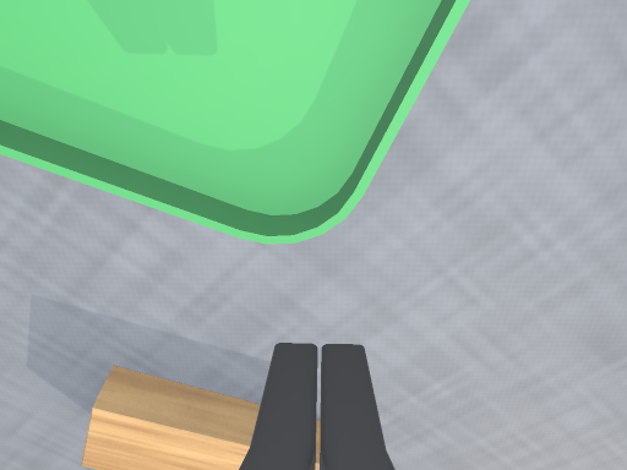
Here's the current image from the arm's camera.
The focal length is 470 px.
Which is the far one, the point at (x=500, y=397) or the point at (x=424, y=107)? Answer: point at (x=500, y=397)
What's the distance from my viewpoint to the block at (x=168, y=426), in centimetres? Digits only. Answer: 13.9
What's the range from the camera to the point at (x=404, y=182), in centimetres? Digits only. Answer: 11.0
